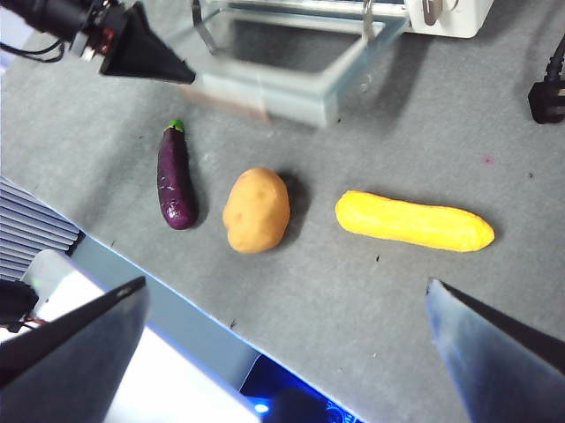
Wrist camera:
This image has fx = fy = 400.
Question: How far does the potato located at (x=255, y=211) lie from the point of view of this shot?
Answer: 37.8 cm

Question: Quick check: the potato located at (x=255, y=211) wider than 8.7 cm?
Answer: nope

